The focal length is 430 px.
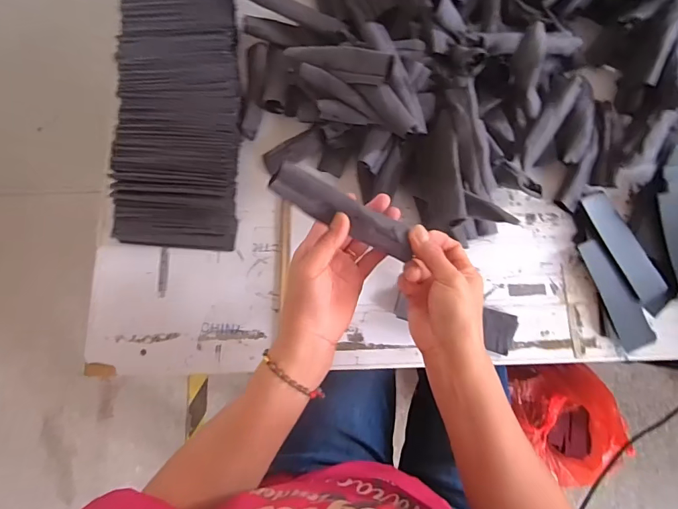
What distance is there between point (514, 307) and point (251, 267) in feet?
1.158

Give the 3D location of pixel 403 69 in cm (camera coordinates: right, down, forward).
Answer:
(7.9, -22.7, 52.9)

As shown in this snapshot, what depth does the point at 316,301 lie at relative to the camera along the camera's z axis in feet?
1.277

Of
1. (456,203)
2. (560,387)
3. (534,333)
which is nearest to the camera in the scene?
(456,203)

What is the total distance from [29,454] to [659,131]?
81.05 inches

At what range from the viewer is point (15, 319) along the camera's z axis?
1.713 metres

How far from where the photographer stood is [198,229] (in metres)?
0.588

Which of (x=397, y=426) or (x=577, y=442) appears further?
(x=577, y=442)

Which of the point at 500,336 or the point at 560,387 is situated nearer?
the point at 500,336

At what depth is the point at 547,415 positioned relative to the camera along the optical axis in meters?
1.040

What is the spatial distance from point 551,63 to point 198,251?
1.893ft

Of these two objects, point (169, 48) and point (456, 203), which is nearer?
point (456, 203)

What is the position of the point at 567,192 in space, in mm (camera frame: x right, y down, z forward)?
(314, -85, 580)

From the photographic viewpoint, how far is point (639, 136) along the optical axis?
0.569m

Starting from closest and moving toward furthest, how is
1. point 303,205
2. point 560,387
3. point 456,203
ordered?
point 303,205 → point 456,203 → point 560,387

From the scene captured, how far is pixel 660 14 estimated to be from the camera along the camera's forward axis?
56.5 cm

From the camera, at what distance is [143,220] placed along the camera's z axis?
1.911ft

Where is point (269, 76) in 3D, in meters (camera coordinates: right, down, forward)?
(-0.095, -0.244, 0.601)

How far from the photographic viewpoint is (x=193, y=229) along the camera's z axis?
0.587m

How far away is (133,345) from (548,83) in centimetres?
67.7

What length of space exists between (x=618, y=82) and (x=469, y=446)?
1.901 ft

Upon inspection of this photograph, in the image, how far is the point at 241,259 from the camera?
1.908 feet

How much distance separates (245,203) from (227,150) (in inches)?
2.87
